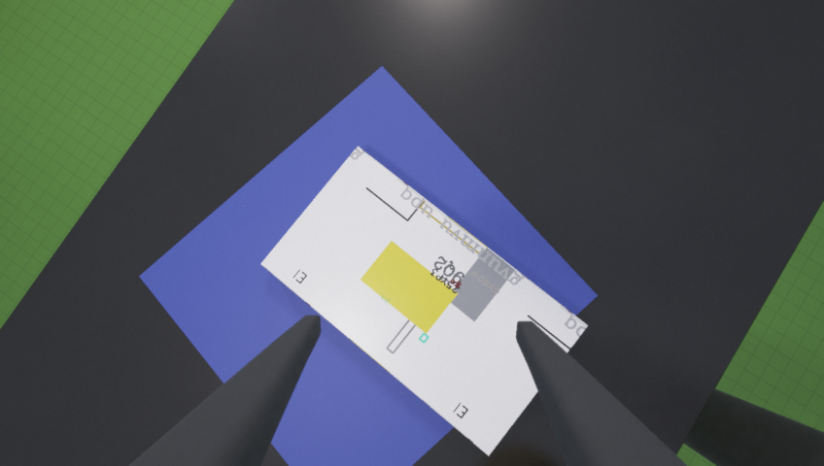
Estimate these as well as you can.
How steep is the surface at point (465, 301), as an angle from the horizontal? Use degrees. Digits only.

0

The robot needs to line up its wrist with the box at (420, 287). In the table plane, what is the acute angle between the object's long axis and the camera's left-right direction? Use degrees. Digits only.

39

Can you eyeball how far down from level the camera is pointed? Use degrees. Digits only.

84

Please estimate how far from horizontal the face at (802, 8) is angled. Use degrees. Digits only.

0

